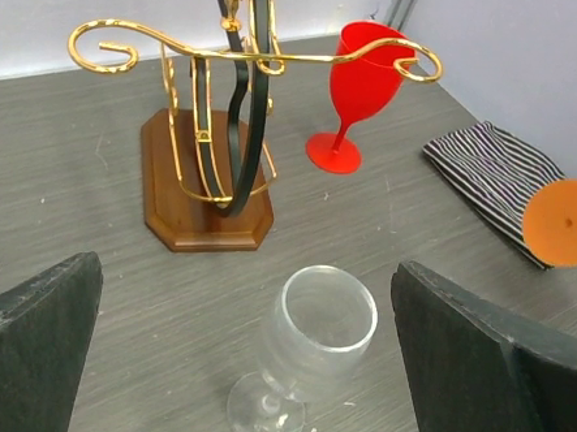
The spot at (52, 260) is less than 30 centimeters from camera, true? Reply YES or NO. Answer: NO
Find the distance between the spot at (468, 48) and the spot at (459, 250). A rough figure will do. Answer: about 40 centimeters
Between the spot at (140, 411) and the spot at (459, 250), which is further from where the shot was taken? Answer: the spot at (459, 250)
Camera distance of the spot at (468, 48)? A rough figure will do. Answer: about 85 centimeters
